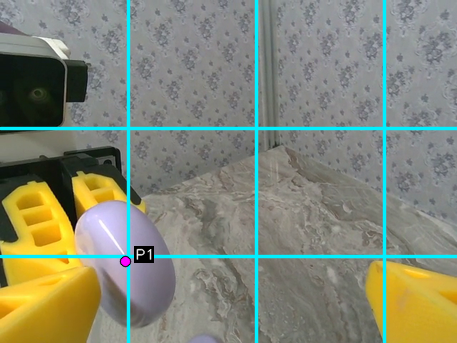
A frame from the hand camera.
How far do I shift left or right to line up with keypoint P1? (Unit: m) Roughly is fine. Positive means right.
-0.04
